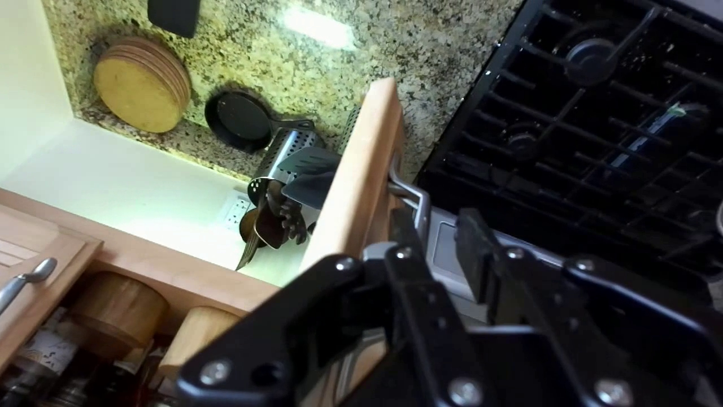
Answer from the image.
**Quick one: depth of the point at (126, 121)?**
Approximately 92 centimetres.

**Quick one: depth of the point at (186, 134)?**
Approximately 96 centimetres.

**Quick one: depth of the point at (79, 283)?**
Approximately 45 centimetres.

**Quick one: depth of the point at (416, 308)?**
Approximately 9 centimetres.

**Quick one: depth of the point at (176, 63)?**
Approximately 86 centimetres.

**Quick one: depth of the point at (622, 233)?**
Approximately 95 centimetres.

